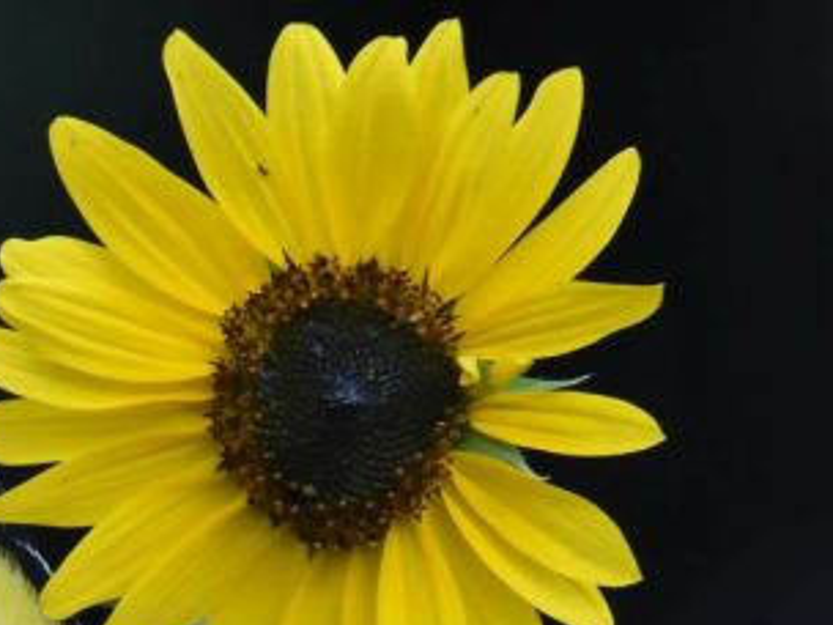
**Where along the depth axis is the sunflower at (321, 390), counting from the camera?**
59.6cm

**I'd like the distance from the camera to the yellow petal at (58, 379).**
58.0cm

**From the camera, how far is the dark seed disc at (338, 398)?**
59.3cm

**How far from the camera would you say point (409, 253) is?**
59.0cm

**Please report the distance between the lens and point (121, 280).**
58.3cm

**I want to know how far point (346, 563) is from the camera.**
59.5cm

